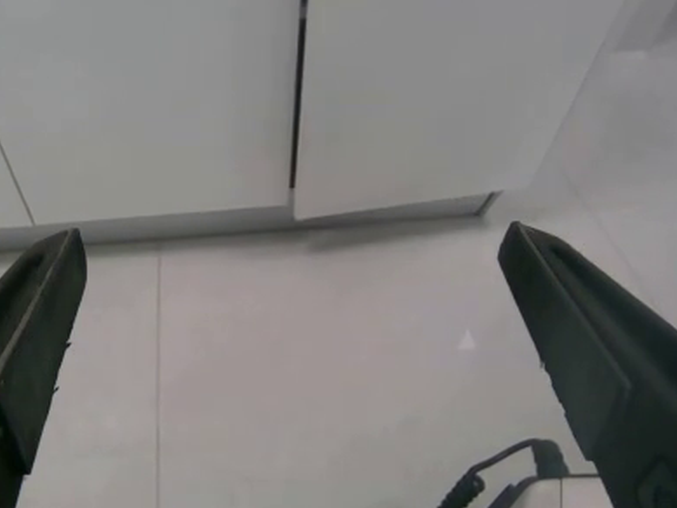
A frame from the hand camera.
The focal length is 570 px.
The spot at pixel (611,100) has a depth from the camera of 1.30m.
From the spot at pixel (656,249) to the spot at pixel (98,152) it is 0.91m.
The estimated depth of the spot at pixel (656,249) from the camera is 1.02m.
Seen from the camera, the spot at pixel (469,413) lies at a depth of 0.77m.
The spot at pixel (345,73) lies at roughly 0.69m from the camera.
